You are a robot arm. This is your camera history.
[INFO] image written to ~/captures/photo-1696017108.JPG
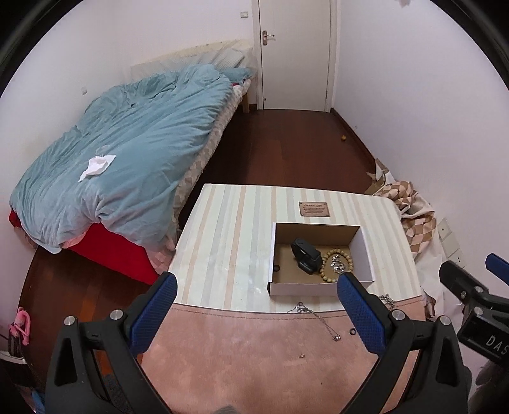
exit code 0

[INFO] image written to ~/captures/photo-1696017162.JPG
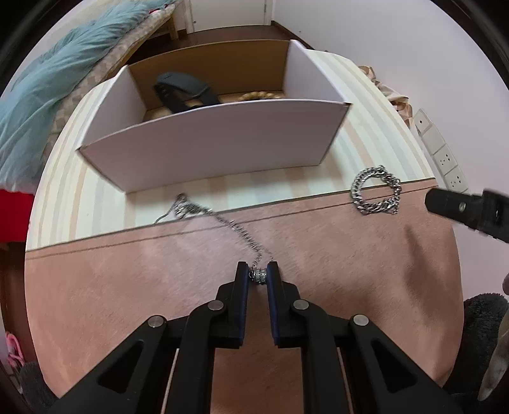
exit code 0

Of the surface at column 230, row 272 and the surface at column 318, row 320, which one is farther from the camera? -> the surface at column 230, row 272
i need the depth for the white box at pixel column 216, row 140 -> 11.4 cm
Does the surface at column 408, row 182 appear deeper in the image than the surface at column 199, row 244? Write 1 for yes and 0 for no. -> 1
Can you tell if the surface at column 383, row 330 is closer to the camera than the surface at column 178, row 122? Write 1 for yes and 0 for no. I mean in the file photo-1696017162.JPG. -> 0
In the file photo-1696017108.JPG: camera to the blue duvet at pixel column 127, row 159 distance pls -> 40.5 cm
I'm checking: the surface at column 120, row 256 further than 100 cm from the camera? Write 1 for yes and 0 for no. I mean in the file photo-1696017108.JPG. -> 0
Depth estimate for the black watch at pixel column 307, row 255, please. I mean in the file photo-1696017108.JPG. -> 34.1 cm
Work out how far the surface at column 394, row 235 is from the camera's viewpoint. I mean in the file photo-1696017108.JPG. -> 40.8 cm
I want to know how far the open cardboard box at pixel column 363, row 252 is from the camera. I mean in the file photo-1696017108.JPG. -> 32.5 cm
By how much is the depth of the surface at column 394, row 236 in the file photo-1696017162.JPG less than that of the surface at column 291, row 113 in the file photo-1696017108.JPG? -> 195.3 cm
